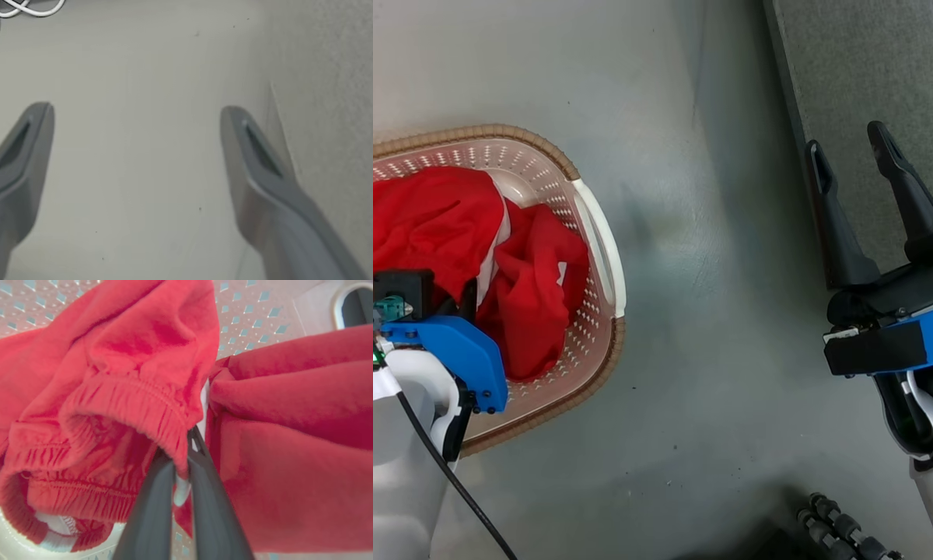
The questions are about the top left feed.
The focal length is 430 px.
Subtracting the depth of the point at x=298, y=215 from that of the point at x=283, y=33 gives 24.5 cm.
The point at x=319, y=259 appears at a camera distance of 7.0 cm.
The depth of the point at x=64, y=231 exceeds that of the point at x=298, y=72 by 15.8 cm.
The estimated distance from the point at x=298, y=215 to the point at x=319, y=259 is 0.9 cm.
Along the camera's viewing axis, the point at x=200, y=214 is 45.3 cm out.
